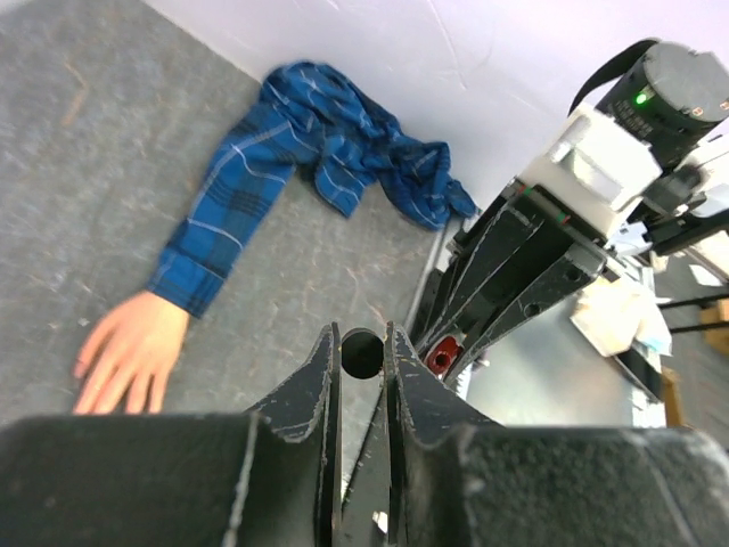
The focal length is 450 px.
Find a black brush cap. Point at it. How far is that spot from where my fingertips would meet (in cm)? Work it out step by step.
Where the fingertips would meet: pixel (366, 330), depth ≈ 14.9 cm
Black brush cap: pixel (362, 356), depth ≈ 15.2 cm
Ahead = object depth - fingertip depth = 15.2 - 14.9 = 0.3 cm
Right of the fingertips ≈ -0.1 cm
Down from the fingertips ≈ 0.9 cm
Distance = √(ahead² + right² + down²) = √(0.3² + (-0.1)² + 0.9²) = 1.0 cm
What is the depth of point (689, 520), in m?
0.030
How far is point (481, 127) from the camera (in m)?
0.777
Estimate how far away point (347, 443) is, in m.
0.561
